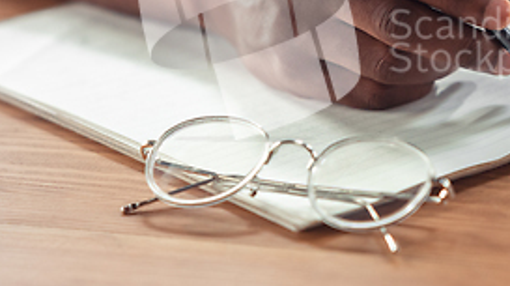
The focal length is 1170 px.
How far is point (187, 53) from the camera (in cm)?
60.1
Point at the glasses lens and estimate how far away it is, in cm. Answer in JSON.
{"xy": [368, 184], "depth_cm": 46.5}
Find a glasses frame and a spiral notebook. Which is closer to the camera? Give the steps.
Glasses frame: at (286, 185), depth ~ 46.6 cm
Spiral notebook: at (447, 122), depth ~ 51.7 cm
Depths: 46.6 < 51.7
Closer to the camera: glasses frame
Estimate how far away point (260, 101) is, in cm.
54.6
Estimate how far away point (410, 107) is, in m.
0.535
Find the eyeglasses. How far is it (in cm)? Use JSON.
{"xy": [327, 187], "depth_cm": 46.2}
